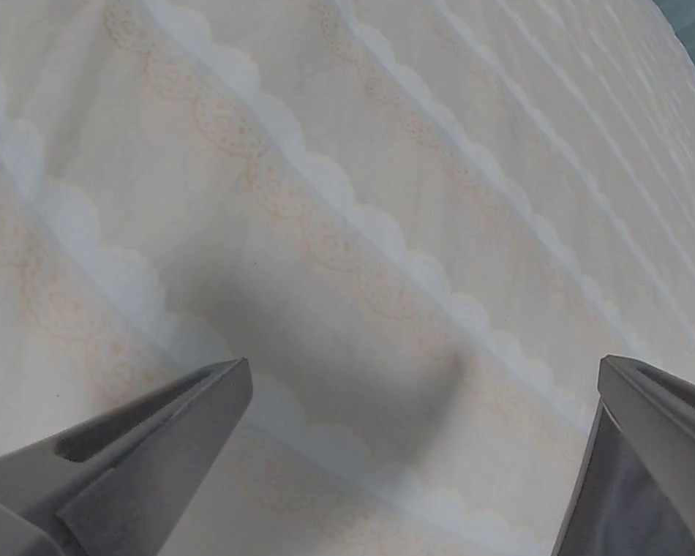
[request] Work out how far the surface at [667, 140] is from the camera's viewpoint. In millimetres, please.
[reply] 359 millimeters
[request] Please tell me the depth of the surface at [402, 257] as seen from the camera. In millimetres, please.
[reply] 156 millimeters
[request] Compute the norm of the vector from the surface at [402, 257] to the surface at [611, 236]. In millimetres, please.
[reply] 189 millimeters
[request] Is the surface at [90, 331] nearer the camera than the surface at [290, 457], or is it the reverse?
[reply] The surface at [90, 331]
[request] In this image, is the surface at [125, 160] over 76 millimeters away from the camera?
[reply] Yes
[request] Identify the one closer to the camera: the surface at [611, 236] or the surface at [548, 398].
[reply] The surface at [548, 398]
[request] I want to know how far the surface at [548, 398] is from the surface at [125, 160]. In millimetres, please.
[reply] 213 millimeters
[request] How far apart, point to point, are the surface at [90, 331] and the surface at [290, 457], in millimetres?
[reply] 71 millimeters
